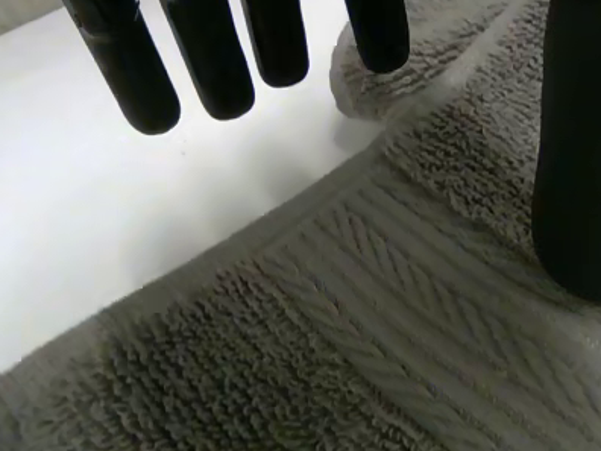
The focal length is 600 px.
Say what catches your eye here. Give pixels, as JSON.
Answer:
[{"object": "flat woven band", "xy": [453, 345]}]

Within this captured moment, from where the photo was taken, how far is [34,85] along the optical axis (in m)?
0.45

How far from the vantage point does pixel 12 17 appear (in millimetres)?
561

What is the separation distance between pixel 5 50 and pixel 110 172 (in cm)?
27.0

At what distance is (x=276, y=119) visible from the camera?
0.33m

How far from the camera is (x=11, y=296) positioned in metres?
0.29

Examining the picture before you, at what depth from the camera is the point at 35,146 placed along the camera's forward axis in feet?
1.23

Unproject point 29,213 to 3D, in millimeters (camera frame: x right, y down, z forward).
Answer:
(-142, -7, 329)

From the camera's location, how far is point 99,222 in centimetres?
31.0

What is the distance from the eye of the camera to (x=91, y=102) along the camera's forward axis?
39.8cm

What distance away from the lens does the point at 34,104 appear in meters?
0.42

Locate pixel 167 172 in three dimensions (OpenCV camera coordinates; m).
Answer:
(-0.069, -0.028, 0.322)
